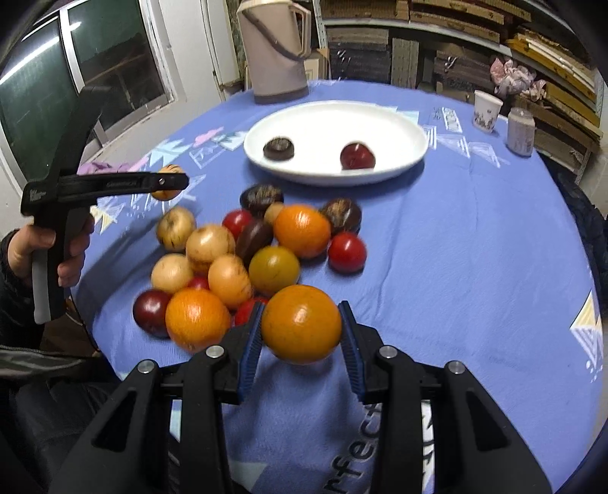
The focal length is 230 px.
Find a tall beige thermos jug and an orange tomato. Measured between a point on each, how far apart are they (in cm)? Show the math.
Tall beige thermos jug: pixel (276, 49), depth: about 39.8 cm
Orange tomato: pixel (301, 324), depth: about 9.1 cm
Difference across the image: about 50.7 cm
Depth difference = 39.8 - 9.1 = 30.7 cm
Straight-line distance = sqrt(difference across the image^2 + depth difference^2) = sqrt(50.7^2 + 30.7^2) = 59.3 cm
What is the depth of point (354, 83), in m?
0.579
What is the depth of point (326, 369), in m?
0.139
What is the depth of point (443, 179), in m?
0.247
